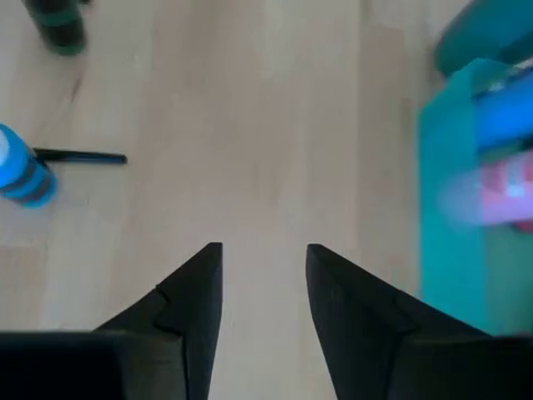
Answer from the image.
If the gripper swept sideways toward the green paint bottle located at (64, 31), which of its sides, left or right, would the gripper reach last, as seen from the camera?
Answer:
Left.
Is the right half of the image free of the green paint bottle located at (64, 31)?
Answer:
Yes.
